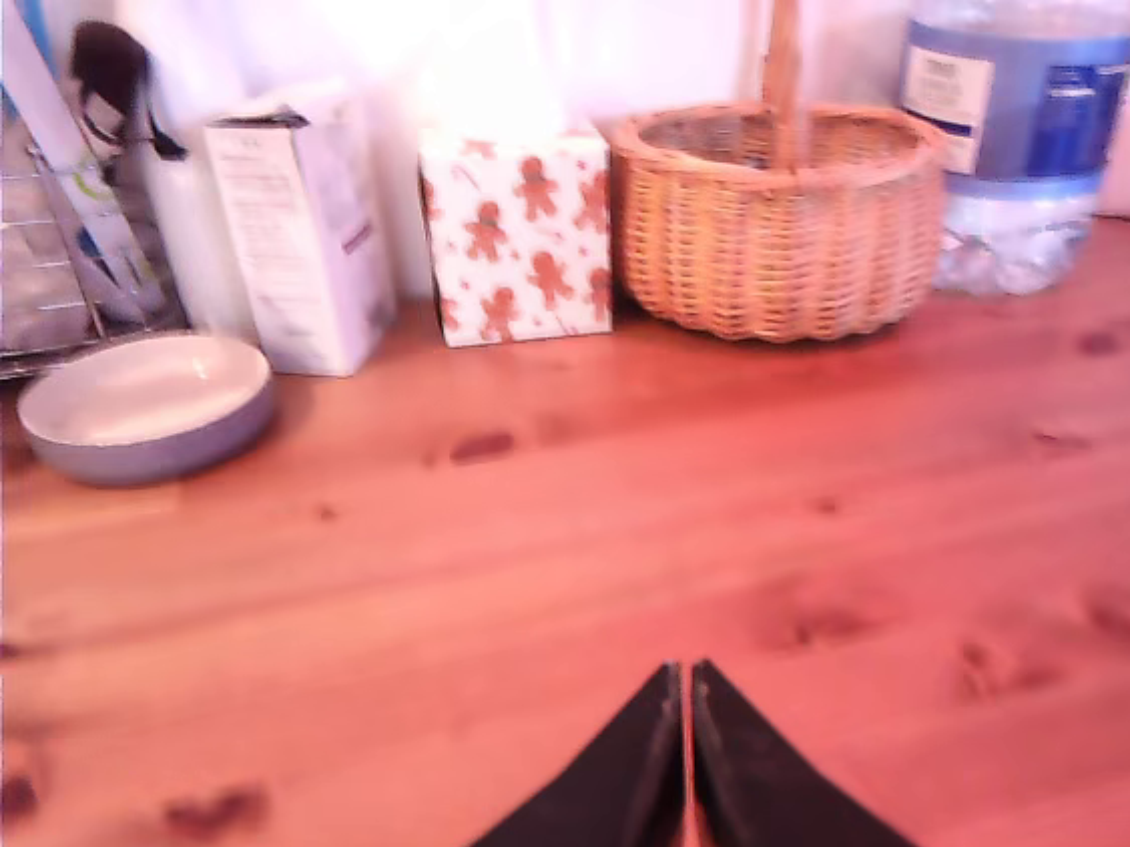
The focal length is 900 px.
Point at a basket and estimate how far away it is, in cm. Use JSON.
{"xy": [781, 219], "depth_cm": 53.2}
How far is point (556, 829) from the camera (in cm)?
8.5
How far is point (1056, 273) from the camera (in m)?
0.675
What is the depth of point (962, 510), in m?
0.452
